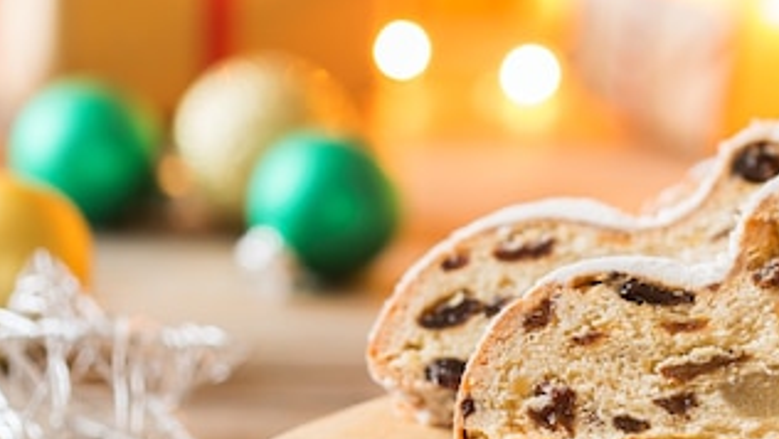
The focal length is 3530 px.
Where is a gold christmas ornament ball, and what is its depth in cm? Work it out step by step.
Location: (250, 122)
Opposite edges: (183, 166), (324, 70)
Apparent span = sqrt((324 - 183)^2 + (166 - 70)^2) = 171 px
True span: about 4.4 cm
Distance from the camera = focal length * true span / apparent span = 3530 * 4.4 / 171 = 90.8 cm
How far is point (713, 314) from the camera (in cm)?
63.3
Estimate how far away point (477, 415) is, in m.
0.627
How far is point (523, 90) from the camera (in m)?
1.088
